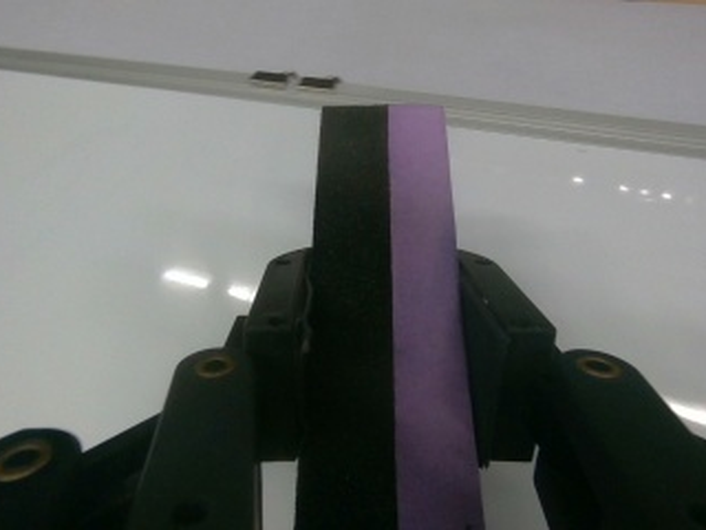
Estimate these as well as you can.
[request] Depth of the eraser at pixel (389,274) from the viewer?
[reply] 9.7 cm
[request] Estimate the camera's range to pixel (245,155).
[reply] 21.6 cm
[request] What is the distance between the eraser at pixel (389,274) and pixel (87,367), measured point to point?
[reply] 13.3 cm
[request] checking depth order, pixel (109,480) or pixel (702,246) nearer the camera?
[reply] pixel (109,480)
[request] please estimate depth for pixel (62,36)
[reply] 29.2 cm
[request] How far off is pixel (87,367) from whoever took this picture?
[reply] 17.0 cm
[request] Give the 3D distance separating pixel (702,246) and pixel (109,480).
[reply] 20.0 cm
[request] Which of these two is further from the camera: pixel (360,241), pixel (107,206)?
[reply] pixel (107,206)
